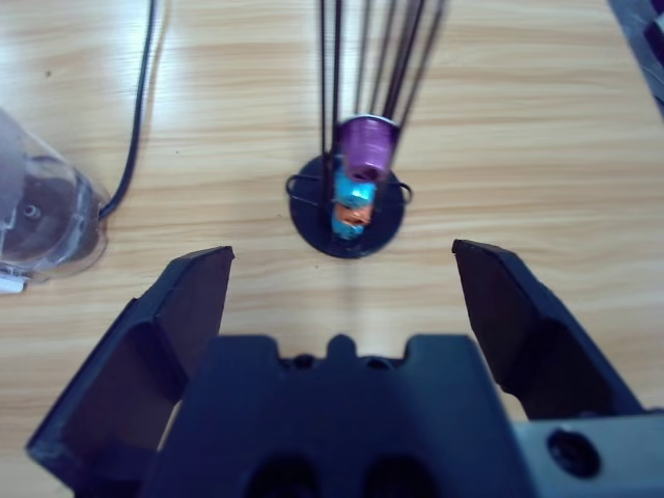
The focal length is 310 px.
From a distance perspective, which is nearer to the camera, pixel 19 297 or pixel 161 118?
pixel 19 297

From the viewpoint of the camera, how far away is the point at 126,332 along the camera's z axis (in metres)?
0.068

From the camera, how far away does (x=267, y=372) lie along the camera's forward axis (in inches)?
2.07

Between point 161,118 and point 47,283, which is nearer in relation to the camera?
point 47,283

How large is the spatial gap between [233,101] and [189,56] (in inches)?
3.04

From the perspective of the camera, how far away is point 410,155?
0.318 metres

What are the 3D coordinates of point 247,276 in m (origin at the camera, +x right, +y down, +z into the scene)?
(-0.083, 0.012, 0.274)

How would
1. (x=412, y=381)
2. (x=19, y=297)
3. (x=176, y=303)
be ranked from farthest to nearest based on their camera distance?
(x=19, y=297) → (x=176, y=303) → (x=412, y=381)

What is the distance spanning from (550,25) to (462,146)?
23.0 centimetres

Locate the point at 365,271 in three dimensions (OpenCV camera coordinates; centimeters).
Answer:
(2.3, 0.7, 28.3)

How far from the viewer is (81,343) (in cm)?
24.9

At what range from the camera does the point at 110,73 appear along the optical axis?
31.8 cm

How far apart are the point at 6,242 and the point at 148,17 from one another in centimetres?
30.0

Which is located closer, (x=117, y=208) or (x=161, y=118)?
(x=117, y=208)

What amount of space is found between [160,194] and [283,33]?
0.755 ft

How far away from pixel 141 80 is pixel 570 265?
1.540 ft

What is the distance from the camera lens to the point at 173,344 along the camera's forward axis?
7.9 cm

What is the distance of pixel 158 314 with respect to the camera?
0.240ft

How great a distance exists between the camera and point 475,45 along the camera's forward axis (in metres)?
0.361

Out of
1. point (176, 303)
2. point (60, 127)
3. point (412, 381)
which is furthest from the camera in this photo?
point (60, 127)

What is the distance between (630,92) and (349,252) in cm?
40.3

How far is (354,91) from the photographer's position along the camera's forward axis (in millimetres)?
334

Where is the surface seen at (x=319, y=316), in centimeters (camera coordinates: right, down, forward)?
(-1.9, 4.7, 26.9)
